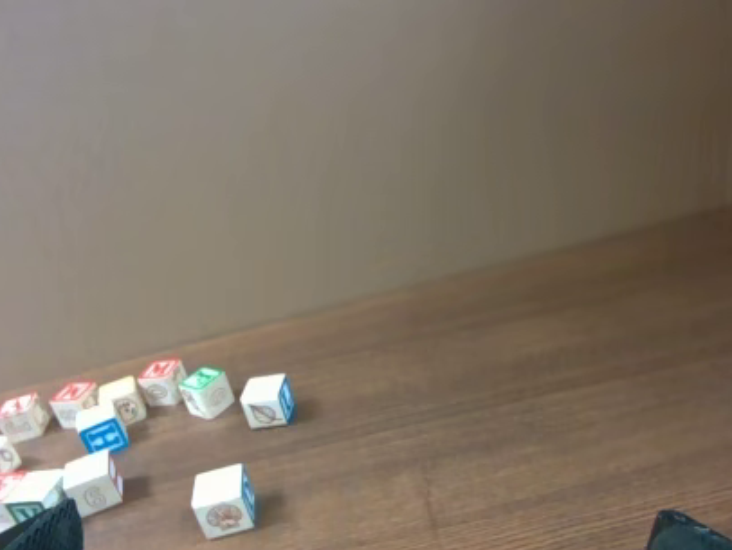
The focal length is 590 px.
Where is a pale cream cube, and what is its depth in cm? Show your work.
Location: (94, 487)
Opposite edges: (65, 493), (117, 474)
Span in pixels = sqrt((117 - 65)**2 + (493 - 474)**2) = 55 px
Actual span ~ 3.6 cm
Distance from the camera = focal length * actual span / span in pixels = 590 * 3.6 / 55 = 38.6 cm
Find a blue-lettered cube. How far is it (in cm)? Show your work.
Location: (267, 397)
Opposite edges: (243, 405), (293, 397)
Span in pixels = sqrt((293 - 243)**2 + (405 - 397)**2) = 51 px
Actual span ~ 3.8 cm
Distance from the camera = focal length * actual span / span in pixels = 590 * 3.8 / 51 = 44.0 cm
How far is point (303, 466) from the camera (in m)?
0.40
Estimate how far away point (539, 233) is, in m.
0.64
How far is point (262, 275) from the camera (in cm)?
61.2
